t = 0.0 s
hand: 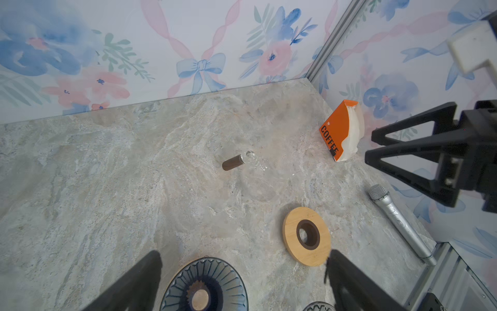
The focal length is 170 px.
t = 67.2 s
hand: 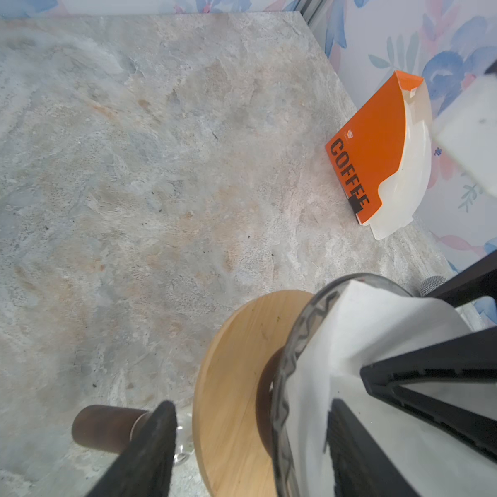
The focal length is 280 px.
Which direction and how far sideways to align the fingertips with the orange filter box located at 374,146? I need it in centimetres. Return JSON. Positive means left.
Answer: {"left_cm": -16.0}
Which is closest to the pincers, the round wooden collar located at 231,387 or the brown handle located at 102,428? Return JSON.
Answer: {"result": "round wooden collar"}
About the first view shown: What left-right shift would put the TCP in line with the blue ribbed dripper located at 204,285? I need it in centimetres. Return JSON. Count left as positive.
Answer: {"left_cm": 5.4}
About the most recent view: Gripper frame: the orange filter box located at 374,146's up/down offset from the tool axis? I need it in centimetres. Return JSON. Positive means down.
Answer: {"down_cm": -4.3}
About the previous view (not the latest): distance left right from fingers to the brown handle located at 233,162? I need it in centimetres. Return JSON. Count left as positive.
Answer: {"left_cm": 1.9}
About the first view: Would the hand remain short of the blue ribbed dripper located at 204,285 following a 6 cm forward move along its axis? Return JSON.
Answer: {"result": true}
